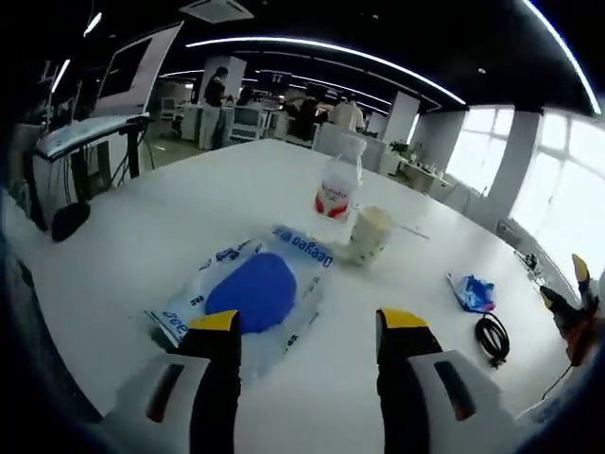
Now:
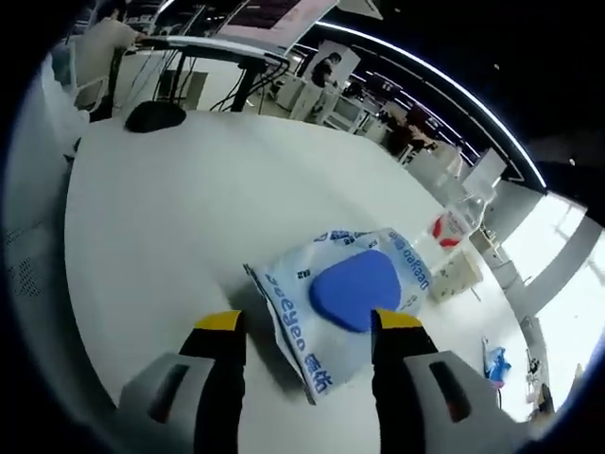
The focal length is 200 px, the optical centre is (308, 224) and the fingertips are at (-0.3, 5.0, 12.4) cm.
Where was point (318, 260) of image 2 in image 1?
[207, 284]
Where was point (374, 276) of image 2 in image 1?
[265, 276]
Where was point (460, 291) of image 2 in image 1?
[379, 248]
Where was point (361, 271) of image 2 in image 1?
[251, 277]
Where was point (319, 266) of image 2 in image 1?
[208, 288]
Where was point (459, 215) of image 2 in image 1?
[336, 180]
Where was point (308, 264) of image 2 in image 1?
[199, 291]
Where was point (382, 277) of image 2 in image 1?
[273, 274]
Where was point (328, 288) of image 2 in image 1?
[221, 302]
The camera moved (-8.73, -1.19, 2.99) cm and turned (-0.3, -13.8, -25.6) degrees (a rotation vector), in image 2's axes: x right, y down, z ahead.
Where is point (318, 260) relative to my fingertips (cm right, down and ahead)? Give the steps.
In image 1: (207, 284)
Lens distortion: too large to triangulate
Depth ≈ 17.9 cm
Right of the camera = (x − centre x) × depth ÷ focal length = (318 − 308) × 17.9 ÷ 200 = 0.9 cm
Down from the camera = (y − centre y) × depth ÷ focal length = (260 − 224) × 17.9 ÷ 200 = 3.2 cm
From the fingertips = (right, down, depth) − fingertips = (0.9, 3.2, 17.9) − (-0.3, 5.0, 12.4) = (1.2, -1.8, 5.5) cm
Would closing now pinch that exact spot? no
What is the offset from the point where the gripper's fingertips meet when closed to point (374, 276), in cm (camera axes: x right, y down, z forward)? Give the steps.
In image 1: (265, 276)
Lens distortion: too large to triangulate
Depth ≈ 18.8 cm
Right of the camera ≈ 6.6 cm
Down from the camera ≈ 5.2 cm
From the fingertips = (right, down, depth) − fingertips = (6.6, 5.2, 18.8) − (-0.3, 5.0, 12.4) = (6.9, 0.2, 6.4) cm
Would closing now pinch that exact spot? no
